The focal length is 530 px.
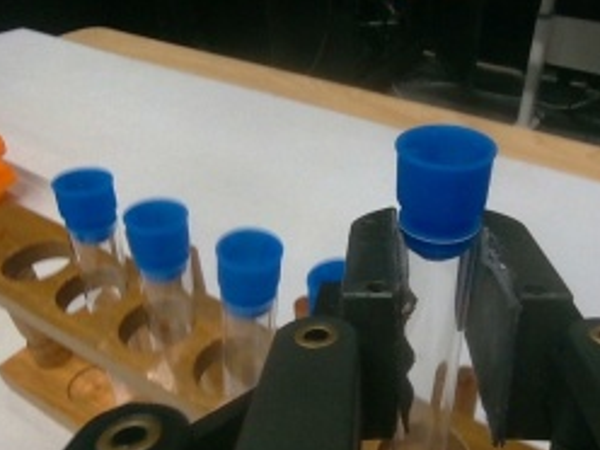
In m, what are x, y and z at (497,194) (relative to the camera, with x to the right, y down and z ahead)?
(0.141, -0.022, 0.360)

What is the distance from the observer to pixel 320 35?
1.632m

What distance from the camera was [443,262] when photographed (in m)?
0.073

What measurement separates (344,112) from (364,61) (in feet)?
4.708

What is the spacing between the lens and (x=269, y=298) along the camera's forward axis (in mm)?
136

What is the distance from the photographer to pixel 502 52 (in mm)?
2100

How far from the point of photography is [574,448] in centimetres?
6.7

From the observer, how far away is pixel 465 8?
171.4cm

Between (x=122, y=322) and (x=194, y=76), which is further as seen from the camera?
(x=194, y=76)

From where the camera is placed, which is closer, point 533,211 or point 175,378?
point 175,378

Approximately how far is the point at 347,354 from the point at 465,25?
5.863ft

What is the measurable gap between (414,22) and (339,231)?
198.6 cm

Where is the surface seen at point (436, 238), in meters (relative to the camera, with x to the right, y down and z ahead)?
(0.019, 0.002, 0.070)

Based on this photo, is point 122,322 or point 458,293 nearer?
point 458,293

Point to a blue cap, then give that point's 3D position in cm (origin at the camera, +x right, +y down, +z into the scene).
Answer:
(446,185), at (1.9, -0.5, 6.5)

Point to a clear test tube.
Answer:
(427, 337)

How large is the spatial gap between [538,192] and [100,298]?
29.9cm

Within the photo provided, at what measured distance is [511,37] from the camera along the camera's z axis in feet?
6.713

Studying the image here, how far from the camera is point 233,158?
42.4cm

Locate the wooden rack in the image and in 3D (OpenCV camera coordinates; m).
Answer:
[76,325], at (-0.067, 0.031, 0.172)
